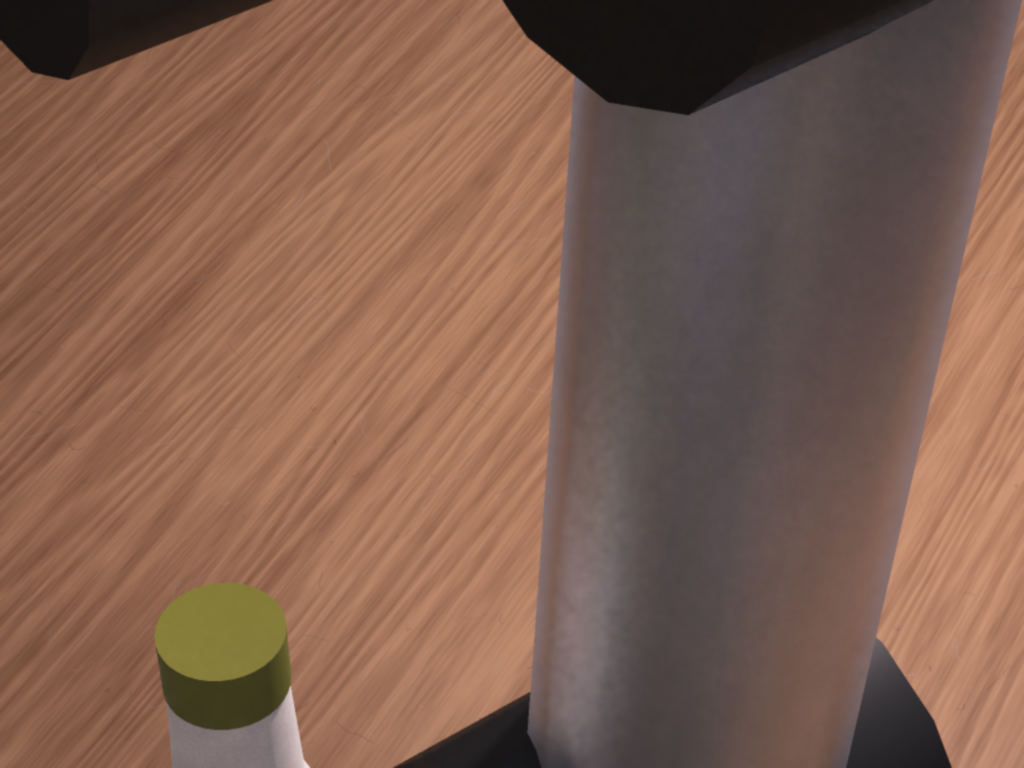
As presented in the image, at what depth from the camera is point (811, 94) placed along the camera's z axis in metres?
0.433

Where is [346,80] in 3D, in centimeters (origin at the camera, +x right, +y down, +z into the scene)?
(-7.4, -13.6, 112.6)

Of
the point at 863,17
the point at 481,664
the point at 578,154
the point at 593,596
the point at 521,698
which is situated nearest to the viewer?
the point at 863,17

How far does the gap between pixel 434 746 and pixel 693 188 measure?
245mm

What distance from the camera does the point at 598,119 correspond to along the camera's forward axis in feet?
1.530

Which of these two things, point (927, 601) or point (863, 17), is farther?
point (927, 601)

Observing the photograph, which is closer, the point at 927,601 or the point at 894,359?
the point at 894,359

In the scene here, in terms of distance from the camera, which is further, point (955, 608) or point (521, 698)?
point (955, 608)

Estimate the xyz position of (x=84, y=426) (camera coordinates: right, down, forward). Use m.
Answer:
(-0.163, 0.016, 0.961)

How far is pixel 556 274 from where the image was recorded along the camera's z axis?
3.364 feet

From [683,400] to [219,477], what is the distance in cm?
46.9

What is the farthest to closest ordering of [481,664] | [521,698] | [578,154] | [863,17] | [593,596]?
[481,664], [521,698], [593,596], [578,154], [863,17]

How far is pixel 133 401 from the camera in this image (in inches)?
38.25

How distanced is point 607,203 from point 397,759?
1.316ft

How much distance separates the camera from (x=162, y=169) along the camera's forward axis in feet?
3.541

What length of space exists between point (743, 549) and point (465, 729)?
162 millimetres

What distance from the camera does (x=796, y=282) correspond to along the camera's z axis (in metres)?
0.466

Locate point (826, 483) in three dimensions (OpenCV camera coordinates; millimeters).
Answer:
(64, 20, 510)

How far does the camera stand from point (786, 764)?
583 mm

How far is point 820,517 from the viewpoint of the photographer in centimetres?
51.8

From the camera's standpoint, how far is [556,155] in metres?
1.084

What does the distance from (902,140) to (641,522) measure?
0.115 metres

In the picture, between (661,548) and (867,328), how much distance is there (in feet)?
0.246
